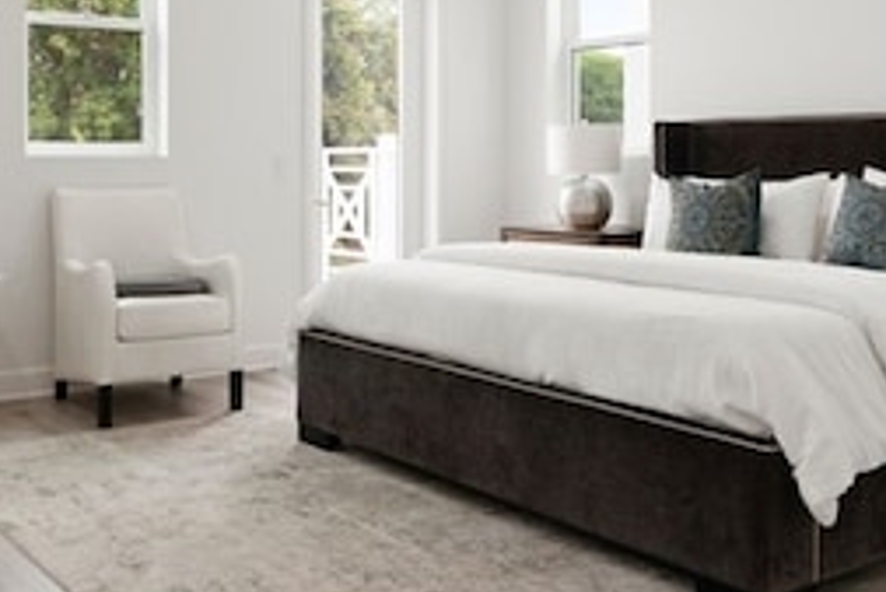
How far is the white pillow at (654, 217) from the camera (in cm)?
513.5
